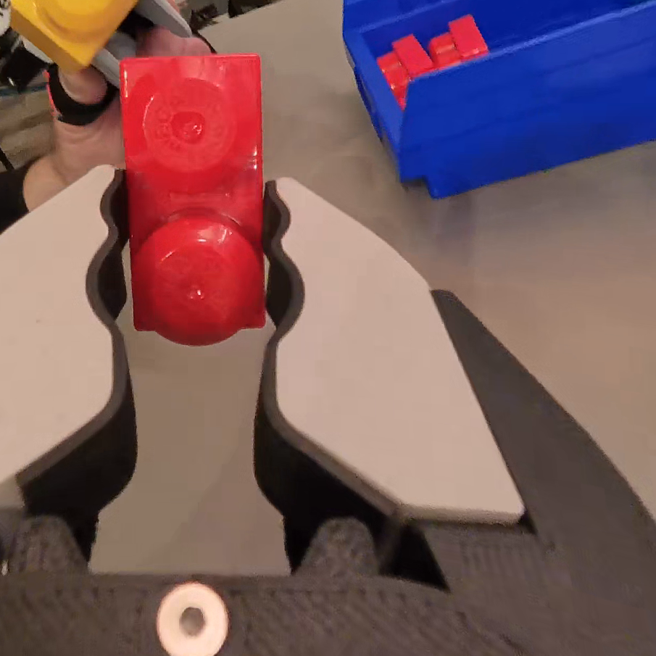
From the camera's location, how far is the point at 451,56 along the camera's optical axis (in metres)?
0.479

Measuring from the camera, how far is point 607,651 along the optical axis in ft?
0.217

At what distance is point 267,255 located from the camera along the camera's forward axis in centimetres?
12.8

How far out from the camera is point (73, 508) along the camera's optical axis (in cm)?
7.2

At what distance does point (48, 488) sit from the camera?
66 mm

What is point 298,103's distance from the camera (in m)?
0.541

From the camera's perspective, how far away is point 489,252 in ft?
1.240

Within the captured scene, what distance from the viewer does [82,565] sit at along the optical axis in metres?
0.060

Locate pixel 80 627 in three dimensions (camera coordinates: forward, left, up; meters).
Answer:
(0.052, 0.022, -0.025)

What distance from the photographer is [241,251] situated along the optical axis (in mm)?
121
